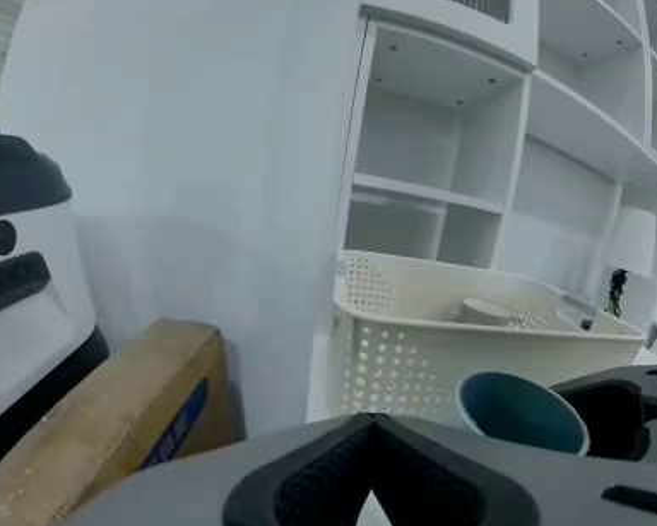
Check which of the spot at pixel x=189, y=394 and the blue cup seen at x=522, y=413 is farther from the camera.
=> spot at pixel x=189, y=394
Give me the range from the camera to the basket seen at x=420, y=345. [cm] Digits only.
=> 15.8
is the spot at pixel x=288, y=266 further away than 80 cm from cam
Answer yes or no.
=> no
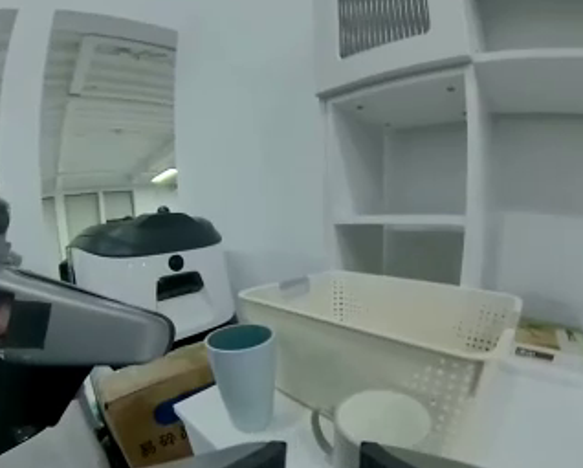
Check which of the spot at pixel x=129, y=134 and the spot at pixel x=151, y=294 is farther from the camera.
=> spot at pixel x=129, y=134
Give me the range from the camera to the white cup seen at x=380, y=428. [cm] Digits only.
=> 16.4
is the spot at pixel x=272, y=342 further away than 45 cm from cam
Answer yes or no.
=> no
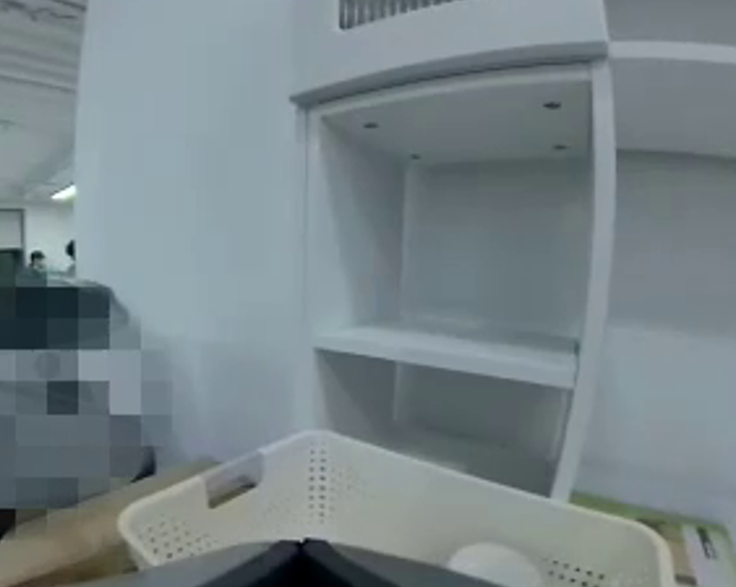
Check which of the spot at pixel x=233, y=296 and the cup seen at x=507, y=572 is farther from the camera.
=> spot at pixel x=233, y=296
Give me the range from the camera to the basket seen at x=351, y=476. [cm] Digits only.
=> 39.8
is the spot at pixel x=277, y=272 further away than 40 cm from cam
Answer yes or no.
=> yes
